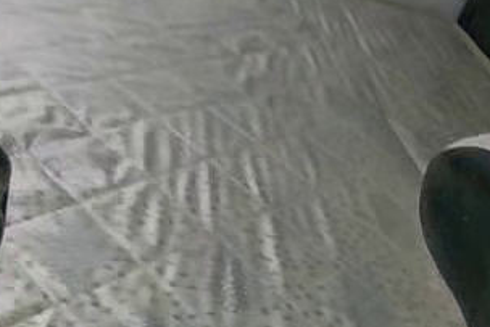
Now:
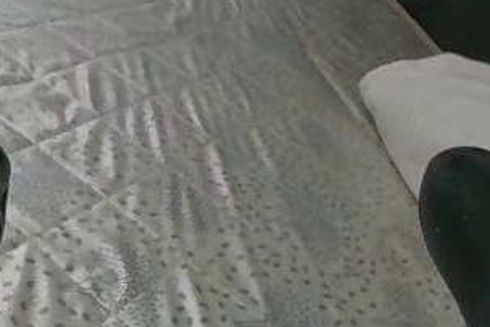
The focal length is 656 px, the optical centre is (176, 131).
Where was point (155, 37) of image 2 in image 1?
[222, 96]
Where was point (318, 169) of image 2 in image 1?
[384, 249]
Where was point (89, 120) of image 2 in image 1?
[139, 180]
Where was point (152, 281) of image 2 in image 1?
out of view
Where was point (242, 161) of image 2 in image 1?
[298, 235]
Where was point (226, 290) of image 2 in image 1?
out of view
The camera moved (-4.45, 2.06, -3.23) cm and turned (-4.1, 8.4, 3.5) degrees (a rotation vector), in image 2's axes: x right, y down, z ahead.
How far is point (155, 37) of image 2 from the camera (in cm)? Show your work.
Same point in image 1: (222, 96)
Lens distortion: small
Corrected for the turn = (222, 96) rotated by (4.1, -8.4, -3.5) degrees = (122, 49)
Disparity in x = 122 − 155 = -33 px
Pixels from centre = 122 − 176 = -54 px
Depth = (focal length × move right − pixels from centre × move ahead) ÷ disparity = (656 × (-4.45) − (-54) × (-3.23)) ÷ (-33) = (-2919.2 − 174.42) ÷ (-33) = -3093.62 ÷ (-33) = 93.7 cm
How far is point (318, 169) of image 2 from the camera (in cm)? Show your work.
Same point in image 1: (384, 249)
Lens distortion: small
Corrected for the turn = (384, 249) rotated by (4.1, -8.4, -3.5) degrees = (286, 188)
Disparity in x = 286 − 318 = -32 px
Pixels from centre = 286 − 176 = 110 px
Depth = (focal length × move right − pixels from centre × move ahead) ÷ disparity = (656 × (-4.45) − 110 × (-3.23)) ÷ (-32) = (-2919.2 − (-355.3)) ÷ (-32) = -2563.9 ÷ (-32) = 80.1 cm
